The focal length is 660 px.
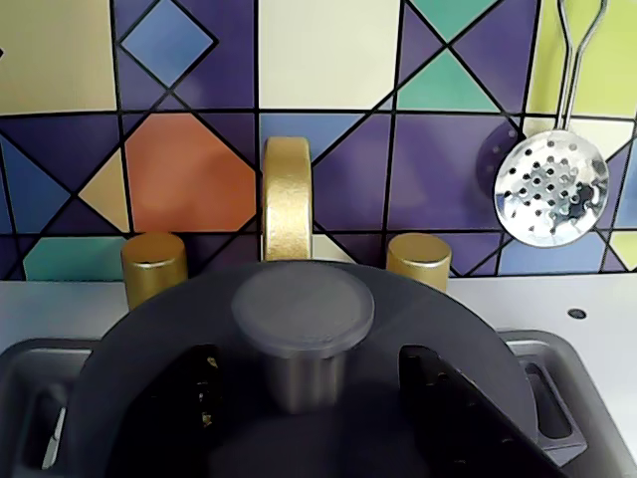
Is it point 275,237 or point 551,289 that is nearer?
point 275,237

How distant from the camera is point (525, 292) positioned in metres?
0.291

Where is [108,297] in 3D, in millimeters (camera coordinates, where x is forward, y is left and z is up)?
(274, 99, -26)

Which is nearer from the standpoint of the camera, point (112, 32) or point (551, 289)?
point (112, 32)

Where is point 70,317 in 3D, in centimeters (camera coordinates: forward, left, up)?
(26.0, 11.1, -3.3)

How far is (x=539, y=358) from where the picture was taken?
0.246m

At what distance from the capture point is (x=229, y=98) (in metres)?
0.240

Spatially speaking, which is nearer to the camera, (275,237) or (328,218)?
(275,237)

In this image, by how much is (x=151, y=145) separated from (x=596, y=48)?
0.579 ft

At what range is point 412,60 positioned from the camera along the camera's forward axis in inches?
9.38

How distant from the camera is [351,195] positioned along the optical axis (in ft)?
0.867

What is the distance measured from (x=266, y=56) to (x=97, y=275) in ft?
0.408

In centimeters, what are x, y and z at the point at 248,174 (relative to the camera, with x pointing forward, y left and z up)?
(25.6, 3.7, 2.4)

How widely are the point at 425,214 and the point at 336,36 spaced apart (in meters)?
0.084

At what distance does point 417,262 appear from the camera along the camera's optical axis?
0.795 ft

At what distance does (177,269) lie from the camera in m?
0.241

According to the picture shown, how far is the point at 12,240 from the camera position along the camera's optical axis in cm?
27.1

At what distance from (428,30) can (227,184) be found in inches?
3.82

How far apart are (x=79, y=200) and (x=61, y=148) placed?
23 millimetres

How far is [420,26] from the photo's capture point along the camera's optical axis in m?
0.232

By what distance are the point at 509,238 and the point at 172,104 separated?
0.154 m
